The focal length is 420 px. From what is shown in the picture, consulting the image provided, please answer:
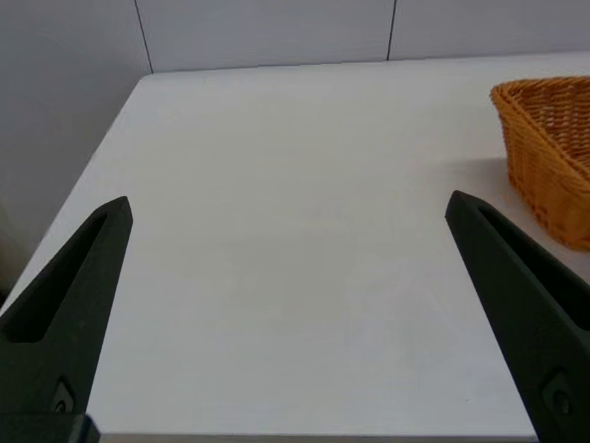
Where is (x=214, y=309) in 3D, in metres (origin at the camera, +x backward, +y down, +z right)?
(-0.333, 0.071, -0.065)

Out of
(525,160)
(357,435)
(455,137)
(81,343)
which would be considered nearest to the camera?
(81,343)

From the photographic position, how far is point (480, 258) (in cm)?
11.0

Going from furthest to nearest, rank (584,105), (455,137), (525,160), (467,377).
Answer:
(455,137) → (584,105) → (525,160) → (467,377)

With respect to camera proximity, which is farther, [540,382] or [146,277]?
[146,277]

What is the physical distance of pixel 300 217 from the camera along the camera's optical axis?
1.373 ft

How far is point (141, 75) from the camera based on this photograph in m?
0.703

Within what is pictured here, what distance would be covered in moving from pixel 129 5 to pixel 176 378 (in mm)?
584

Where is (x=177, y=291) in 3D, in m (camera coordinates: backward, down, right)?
(-0.347, 0.059, -0.100)

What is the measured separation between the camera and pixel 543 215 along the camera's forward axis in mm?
392

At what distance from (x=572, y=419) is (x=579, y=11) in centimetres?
80.4

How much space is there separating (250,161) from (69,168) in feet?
1.712

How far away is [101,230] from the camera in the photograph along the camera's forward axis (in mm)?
98

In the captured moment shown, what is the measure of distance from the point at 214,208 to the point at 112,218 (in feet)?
1.082

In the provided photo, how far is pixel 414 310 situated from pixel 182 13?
0.567 meters

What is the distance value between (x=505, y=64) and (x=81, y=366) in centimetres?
77.1

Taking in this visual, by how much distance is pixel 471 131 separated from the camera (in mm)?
539

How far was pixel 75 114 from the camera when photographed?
74.2 centimetres

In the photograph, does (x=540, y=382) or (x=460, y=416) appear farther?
(x=460, y=416)

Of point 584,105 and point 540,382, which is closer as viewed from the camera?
point 540,382

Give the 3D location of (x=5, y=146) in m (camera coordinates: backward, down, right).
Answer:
(-0.781, -0.147, -0.569)

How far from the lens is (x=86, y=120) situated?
29.58 inches

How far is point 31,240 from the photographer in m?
0.948
